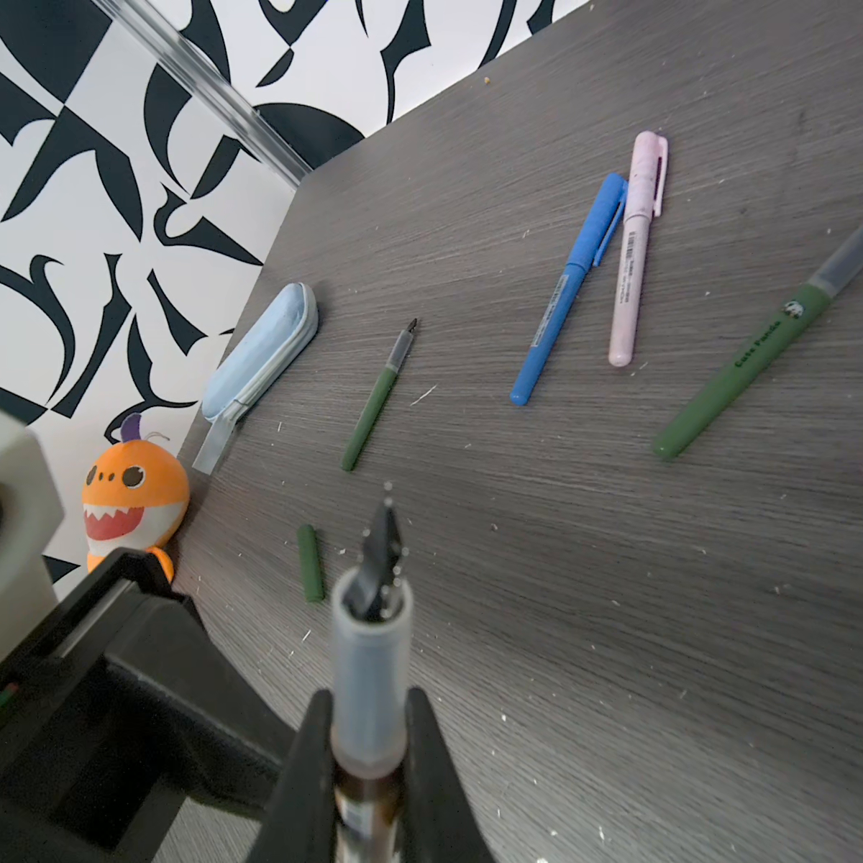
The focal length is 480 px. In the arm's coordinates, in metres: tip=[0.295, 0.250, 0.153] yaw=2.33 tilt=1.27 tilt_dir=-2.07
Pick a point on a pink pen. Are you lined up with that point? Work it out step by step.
Pink pen: at (650, 145)
Where the gripper would land if lowered straight down: (652, 775)
Error right in the picture ~ 0.100 m
Error up in the picture ~ 0.268 m
Picture right, in the arm's axes = (cos(yaw), sin(yaw)) = (cos(2.33), sin(2.33)) = (-0.688, 0.725)
Picture up, in the arm's axes = (-sin(yaw), cos(yaw)) = (-0.725, -0.688)
Move = error right * picture right + error up * picture up = 0.100 * (-0.688, 0.725) + 0.268 * (-0.725, -0.688) = (-0.263, -0.112) m
Target = tip + move = (0.295, 0.250) + (-0.263, -0.112) = (0.032, 0.138) m
Distance to move = sqrt((-0.263)**2 + (-0.112)**2) = 0.286 m
Lined up (within 0.02 m)? 0.286 >= 0.02, so no
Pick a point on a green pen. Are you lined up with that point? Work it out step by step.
Green pen: at (813, 298)
Where the gripper would land if lowered straight down: (652, 775)
Error right in the picture ~ 0.112 m
Error up in the picture ~ 0.134 m
Picture right, in the arm's axes = (cos(yaw), sin(yaw)) = (cos(2.33), sin(2.33)) = (-0.688, 0.725)
Picture up, in the arm's axes = (-sin(yaw), cos(yaw)) = (-0.725, -0.688)
Move = error right * picture right + error up * picture up = 0.112 * (-0.688, 0.725) + 0.134 * (-0.725, -0.688) = (-0.174, -0.011) m
Target = tip + move = (0.295, 0.250) + (-0.174, -0.011) = (0.121, 0.239) m
Distance to move = sqrt((-0.174)**2 + (-0.011)**2) = 0.174 m
Lined up (within 0.02 m)? 0.174 >= 0.02, so no
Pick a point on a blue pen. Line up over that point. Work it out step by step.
Blue pen: at (602, 220)
Where the gripper would land if lowered straight down: (652, 775)
Error right in the picture ~ 0.064 m (measured in the arm's xy plane; from this camera angle, the point appears left of the landing spot)
Error up in the picture ~ 0.243 m
Picture right, in the arm's axes = (cos(yaw), sin(yaw)) = (cos(2.33), sin(2.33)) = (-0.688, 0.725)
Picture up, in the arm's axes = (-sin(yaw), cos(yaw)) = (-0.725, -0.688)
Move = error right * picture right + error up * picture up = 0.064 * (-0.688, 0.725) + 0.243 * (-0.725, -0.688) = (-0.220, -0.121) m
Target = tip + move = (0.295, 0.250) + (-0.220, -0.121) = (0.075, 0.129) m
Distance to move = sqrt((-0.220)**2 + (-0.121)**2) = 0.251 m
Lined up already (within 0.02 m)? 0.251 >= 0.02, so no
